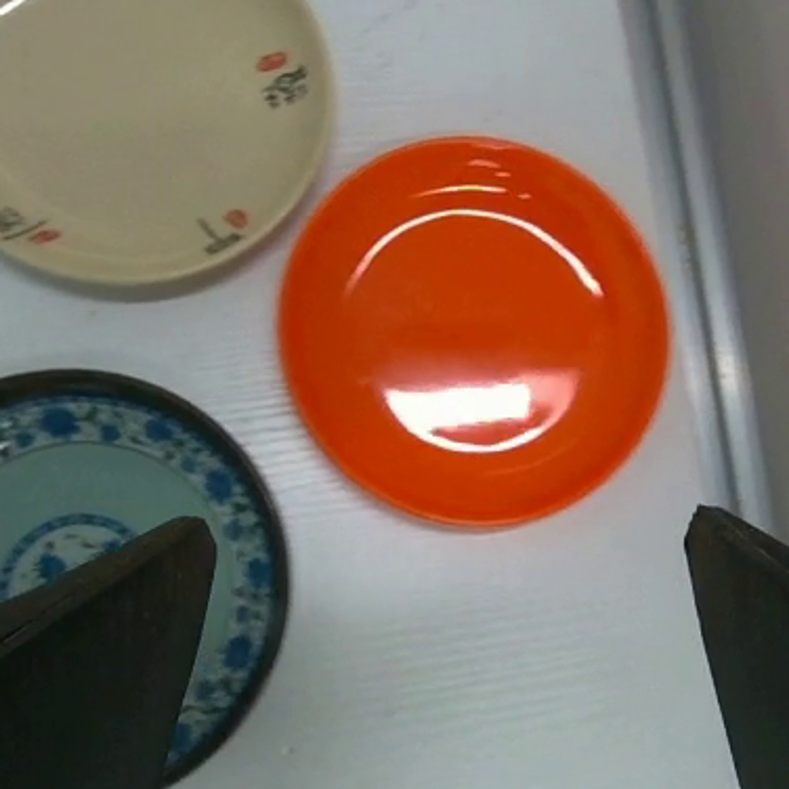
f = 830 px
**Question:** Horizontal direction for moving the orange plate near (x=471, y=307) to the cream plate near (x=118, y=93)? (left/right)
**Answer:** left

**Question:** On the screen, which way vertically is the cream plate near (x=118, y=93) from the orange plate near (x=471, y=307)? Up or down?
**Answer:** up

